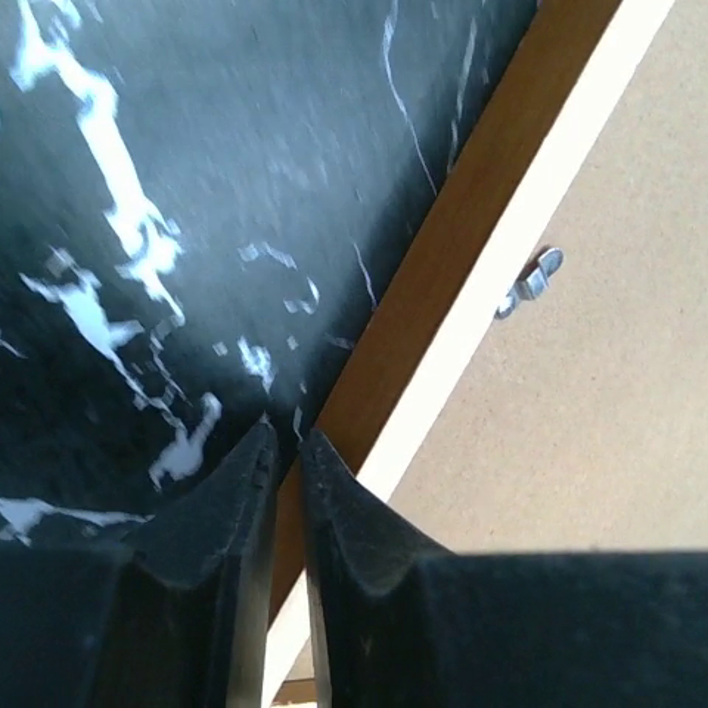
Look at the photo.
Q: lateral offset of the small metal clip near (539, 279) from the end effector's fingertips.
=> From here, 0.067 metres to the right.
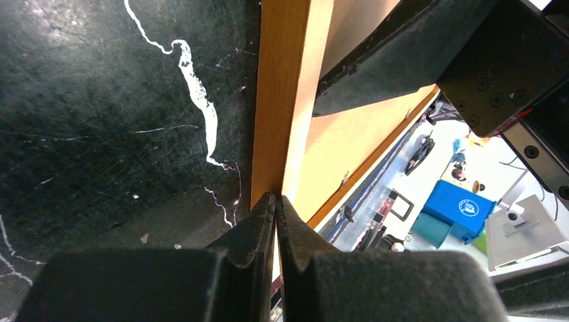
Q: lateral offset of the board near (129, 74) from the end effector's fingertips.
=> From here, 0.036 metres to the left.
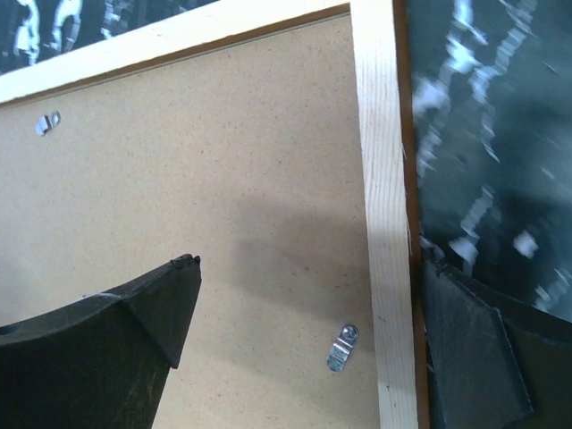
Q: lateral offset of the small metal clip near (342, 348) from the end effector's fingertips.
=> From here, 0.015 metres to the right.
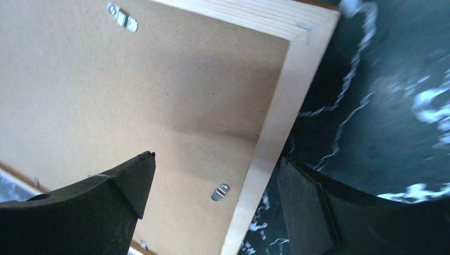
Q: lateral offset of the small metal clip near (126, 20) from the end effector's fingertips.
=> From here, 0.056 metres to the left.
